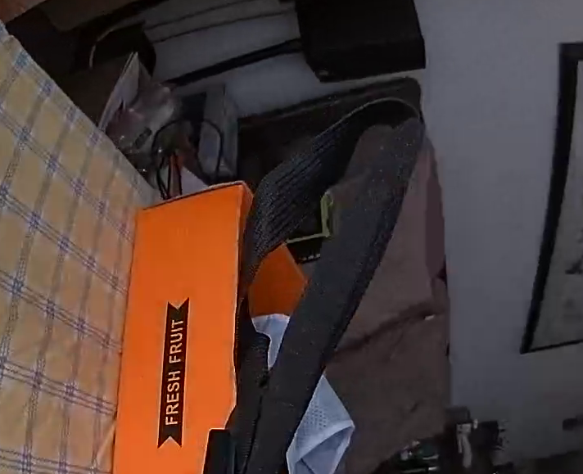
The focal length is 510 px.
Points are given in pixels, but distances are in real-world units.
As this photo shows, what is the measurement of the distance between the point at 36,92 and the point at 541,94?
48.57 inches

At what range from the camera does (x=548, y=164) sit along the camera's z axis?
4.486 feet

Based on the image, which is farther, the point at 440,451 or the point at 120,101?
the point at 440,451

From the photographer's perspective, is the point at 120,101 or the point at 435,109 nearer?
the point at 120,101

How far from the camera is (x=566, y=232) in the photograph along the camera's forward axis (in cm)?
160.0

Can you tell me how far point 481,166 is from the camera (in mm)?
1375

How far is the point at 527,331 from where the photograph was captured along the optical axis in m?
2.127

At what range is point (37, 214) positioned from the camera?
0.281m

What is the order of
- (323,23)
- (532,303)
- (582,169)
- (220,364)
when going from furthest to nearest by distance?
(532,303) → (582,169) → (323,23) → (220,364)

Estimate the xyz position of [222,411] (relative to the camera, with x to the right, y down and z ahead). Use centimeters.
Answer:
(-4.0, 10.0, 27.9)

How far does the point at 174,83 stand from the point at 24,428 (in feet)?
2.991

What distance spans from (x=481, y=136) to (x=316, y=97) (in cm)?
46.3

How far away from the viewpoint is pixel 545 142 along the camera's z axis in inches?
51.34

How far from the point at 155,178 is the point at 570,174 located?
4.152ft

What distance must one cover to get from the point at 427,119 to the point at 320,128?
28.7cm

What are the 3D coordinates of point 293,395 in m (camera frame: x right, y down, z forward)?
(0.001, 0.030, 0.093)

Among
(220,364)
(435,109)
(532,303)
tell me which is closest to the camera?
(220,364)

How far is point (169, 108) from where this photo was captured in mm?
732

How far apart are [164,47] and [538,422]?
342.1 centimetres

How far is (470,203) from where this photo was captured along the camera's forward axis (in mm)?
1487

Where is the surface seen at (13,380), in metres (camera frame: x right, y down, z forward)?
(-0.146, 0.072, 0.229)

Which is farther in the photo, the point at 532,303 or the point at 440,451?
the point at 440,451

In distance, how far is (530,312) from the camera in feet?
6.561
